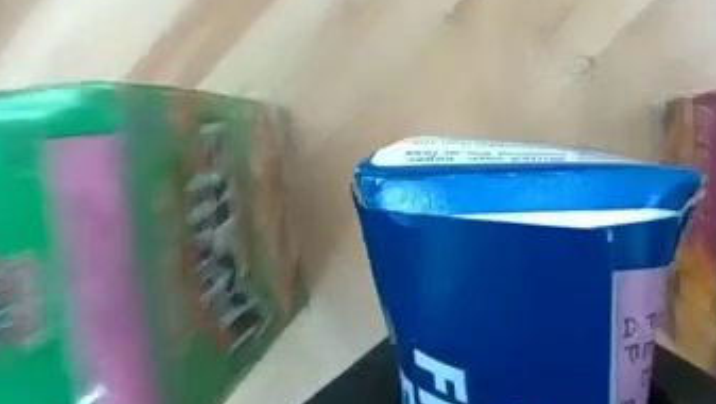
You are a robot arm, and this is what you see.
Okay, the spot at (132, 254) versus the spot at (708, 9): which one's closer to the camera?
The spot at (132, 254)
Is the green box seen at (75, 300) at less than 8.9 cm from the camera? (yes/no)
No
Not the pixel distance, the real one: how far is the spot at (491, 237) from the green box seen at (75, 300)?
Approximately 9 cm
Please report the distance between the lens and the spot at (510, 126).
Approximately 23 cm
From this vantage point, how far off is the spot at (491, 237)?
Approximately 7 cm
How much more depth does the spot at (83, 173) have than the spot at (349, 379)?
Approximately 4 cm
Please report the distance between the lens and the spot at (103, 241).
Approximately 13 cm
